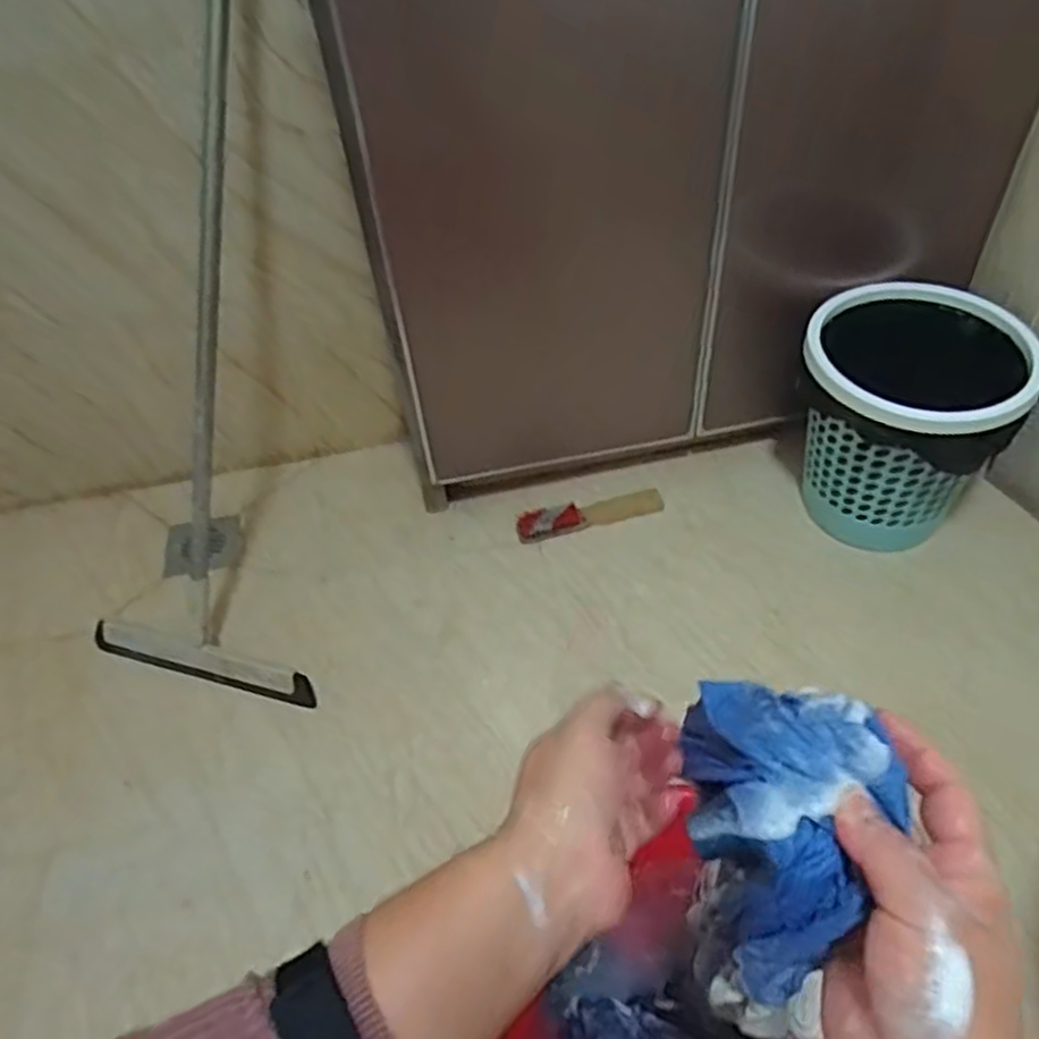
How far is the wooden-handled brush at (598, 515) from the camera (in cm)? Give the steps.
Edges: (516, 530), (661, 496)
Real size across the view ≈ 21.1 cm
Size in the image = √((661 - 516)² + (530 - 496)²) = 149 px
Focal length ≈ 790 px
Depth = focal length × real size / size in the image = 790 × 21.1 / 149 = 111.9 cm
